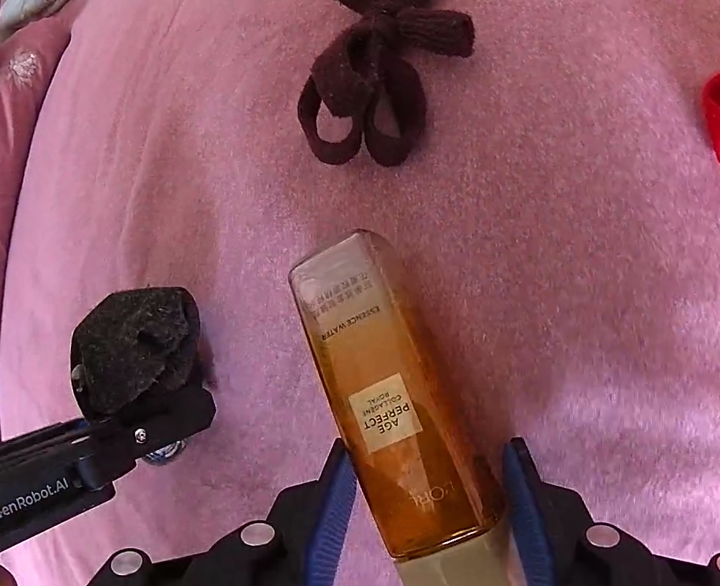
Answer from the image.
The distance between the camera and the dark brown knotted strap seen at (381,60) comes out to 12 cm.
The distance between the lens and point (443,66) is 12 cm.
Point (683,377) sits 8 cm from the camera.
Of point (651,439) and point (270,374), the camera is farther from point (270,374).
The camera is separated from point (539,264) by 10 cm.
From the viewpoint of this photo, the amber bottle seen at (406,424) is 10 cm away.
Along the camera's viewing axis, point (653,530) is 8 cm out.
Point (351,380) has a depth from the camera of 11 cm.
